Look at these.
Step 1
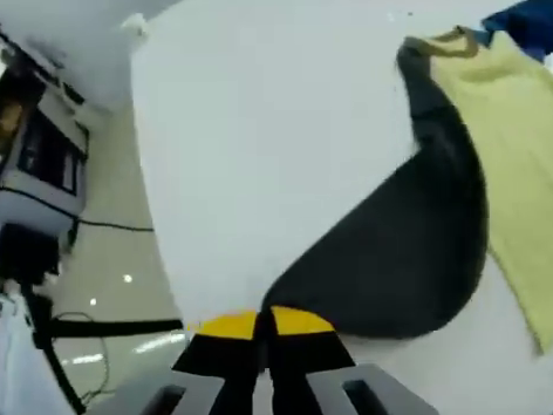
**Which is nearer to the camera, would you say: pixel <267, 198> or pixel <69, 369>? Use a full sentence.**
Checking pixel <267, 198> against pixel <69, 369>, the one with less depth is pixel <267, 198>.

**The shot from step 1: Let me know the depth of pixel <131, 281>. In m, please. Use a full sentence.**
The camera depth at pixel <131, 281> is 1.22 m.

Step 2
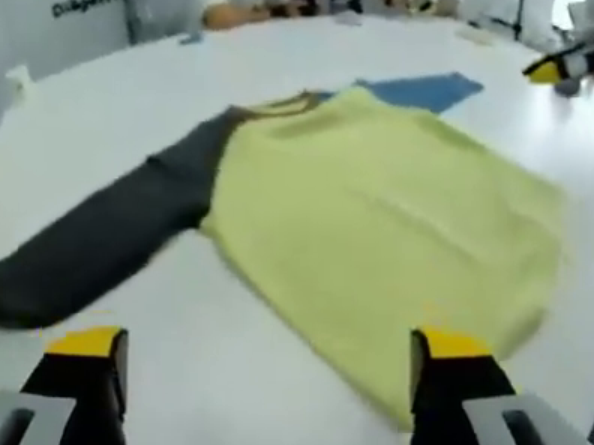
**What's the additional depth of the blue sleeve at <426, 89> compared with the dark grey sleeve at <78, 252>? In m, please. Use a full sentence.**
From the camera, the blue sleeve at <426, 89> is more distant than the dark grey sleeve at <78, 252> by 0.31 m.

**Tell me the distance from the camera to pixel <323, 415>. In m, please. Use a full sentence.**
Looking through the camera, pixel <323, 415> is about 0.16 m away.

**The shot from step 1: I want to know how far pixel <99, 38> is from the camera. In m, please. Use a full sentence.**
Measured from the camera, pixel <99, 38> is 1.32 m away.

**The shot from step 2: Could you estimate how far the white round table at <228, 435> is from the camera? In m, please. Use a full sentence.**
Along the camera's viewing axis, the white round table at <228, 435> is 0.15 m out.

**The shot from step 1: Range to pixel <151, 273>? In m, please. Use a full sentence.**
Looking through the camera, pixel <151, 273> is about 1.20 m away.

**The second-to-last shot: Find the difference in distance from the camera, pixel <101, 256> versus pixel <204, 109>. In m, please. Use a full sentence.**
Pixel <101, 256> is farther from the camera than pixel <204, 109> by 1.03 m.

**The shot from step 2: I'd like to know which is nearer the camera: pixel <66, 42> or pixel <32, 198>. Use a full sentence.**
Of pixel <66, 42> and pixel <32, 198>, nearest the camera position is pixel <32, 198>.

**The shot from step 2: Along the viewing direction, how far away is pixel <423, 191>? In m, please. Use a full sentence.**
The camera is separated from pixel <423, 191> by 0.30 m.

